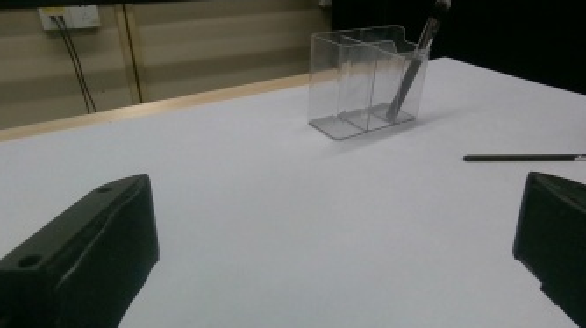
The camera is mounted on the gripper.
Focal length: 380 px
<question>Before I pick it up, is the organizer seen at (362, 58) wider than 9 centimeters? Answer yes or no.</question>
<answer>Yes</answer>
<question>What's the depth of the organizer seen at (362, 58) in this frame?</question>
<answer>Roughly 37.3 centimeters</answer>
